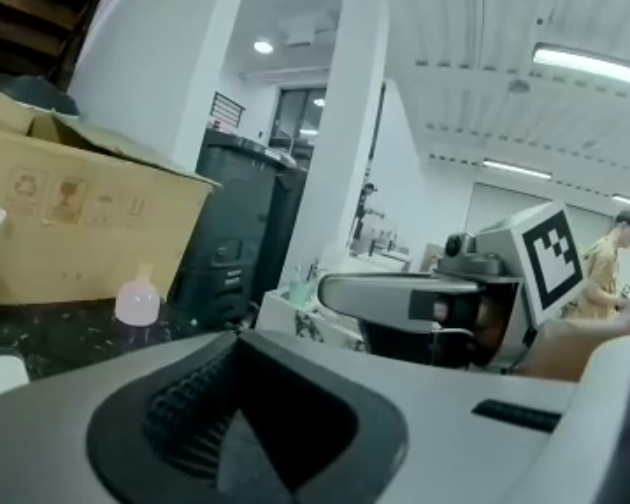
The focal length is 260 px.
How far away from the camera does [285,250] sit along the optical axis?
5.296ft

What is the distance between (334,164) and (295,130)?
17.238 feet

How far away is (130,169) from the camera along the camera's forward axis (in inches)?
13.08

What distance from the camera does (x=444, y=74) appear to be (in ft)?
8.21

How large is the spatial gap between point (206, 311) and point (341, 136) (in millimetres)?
1088

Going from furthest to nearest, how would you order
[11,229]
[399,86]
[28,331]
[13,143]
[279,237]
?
[399,86] > [279,237] > [28,331] > [11,229] > [13,143]

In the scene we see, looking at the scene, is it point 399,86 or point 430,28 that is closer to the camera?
point 430,28

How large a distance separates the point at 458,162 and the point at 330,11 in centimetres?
404.7

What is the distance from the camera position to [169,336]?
398mm

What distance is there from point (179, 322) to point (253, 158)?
0.84 meters

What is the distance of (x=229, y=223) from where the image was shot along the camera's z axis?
1075 mm

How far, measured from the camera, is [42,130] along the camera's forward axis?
44.9 centimetres

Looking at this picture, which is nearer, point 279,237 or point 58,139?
point 58,139

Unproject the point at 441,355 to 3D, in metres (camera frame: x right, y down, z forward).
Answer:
(0.098, 0.079, 0.204)

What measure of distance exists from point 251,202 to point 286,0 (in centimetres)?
416.1

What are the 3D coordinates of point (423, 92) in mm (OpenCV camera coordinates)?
(1491, -1931, 3066)

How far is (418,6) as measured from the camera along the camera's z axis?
64.46 inches

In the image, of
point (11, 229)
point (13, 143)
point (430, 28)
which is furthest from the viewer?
point (430, 28)

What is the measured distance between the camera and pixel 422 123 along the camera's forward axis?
391.5cm

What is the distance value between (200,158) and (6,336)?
88.6 cm

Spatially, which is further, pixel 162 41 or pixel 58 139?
pixel 162 41

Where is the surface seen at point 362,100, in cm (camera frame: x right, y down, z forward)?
(27.9, -75.5, 126.4)

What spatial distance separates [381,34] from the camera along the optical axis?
4.109 ft
